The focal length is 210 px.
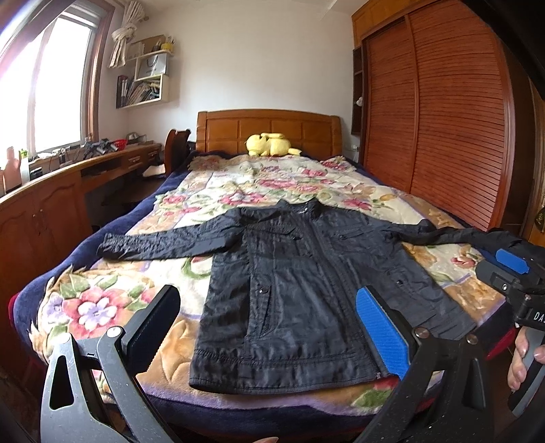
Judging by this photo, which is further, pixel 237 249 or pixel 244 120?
pixel 244 120

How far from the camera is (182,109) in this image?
5.785 ft

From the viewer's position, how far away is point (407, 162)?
1.12m

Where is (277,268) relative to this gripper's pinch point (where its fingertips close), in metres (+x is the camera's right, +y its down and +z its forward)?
(0.021, 0.049, 0.317)

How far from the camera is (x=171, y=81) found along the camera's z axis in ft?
5.28

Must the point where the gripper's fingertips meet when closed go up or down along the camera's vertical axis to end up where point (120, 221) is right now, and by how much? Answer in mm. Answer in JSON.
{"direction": "up", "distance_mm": 62}

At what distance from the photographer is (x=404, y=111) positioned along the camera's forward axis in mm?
1038

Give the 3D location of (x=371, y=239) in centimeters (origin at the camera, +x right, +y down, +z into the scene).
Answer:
(30.6, 3.1, 57.0)

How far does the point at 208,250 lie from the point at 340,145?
6.351 ft

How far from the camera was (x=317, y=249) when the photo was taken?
1.745ft

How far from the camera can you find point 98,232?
54.2 centimetres

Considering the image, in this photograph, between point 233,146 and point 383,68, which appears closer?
point 383,68

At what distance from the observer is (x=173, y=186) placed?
105.5 centimetres

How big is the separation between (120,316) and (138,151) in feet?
5.42

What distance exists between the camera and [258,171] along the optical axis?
1.45m

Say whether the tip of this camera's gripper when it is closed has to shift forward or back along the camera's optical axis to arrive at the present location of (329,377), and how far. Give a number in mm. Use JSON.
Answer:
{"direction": "forward", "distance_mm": 77}

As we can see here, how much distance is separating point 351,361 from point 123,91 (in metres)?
2.48

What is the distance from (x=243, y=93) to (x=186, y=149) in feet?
2.68

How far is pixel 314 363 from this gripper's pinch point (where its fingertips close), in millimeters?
182

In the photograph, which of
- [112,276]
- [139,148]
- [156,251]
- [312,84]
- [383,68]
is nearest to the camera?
[112,276]

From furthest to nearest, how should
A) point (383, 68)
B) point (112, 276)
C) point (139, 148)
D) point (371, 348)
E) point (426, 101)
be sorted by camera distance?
1. point (139, 148)
2. point (383, 68)
3. point (426, 101)
4. point (112, 276)
5. point (371, 348)

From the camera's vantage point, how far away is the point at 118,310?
0.30 m

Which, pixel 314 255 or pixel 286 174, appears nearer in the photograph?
pixel 314 255

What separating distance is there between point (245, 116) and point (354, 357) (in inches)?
80.11

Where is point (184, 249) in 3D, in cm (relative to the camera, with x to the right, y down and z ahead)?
(-21.6, 5.4, 51.4)

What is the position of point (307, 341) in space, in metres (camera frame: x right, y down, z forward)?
(0.056, 0.158, 0.262)

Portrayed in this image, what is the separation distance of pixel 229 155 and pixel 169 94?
100.7 centimetres
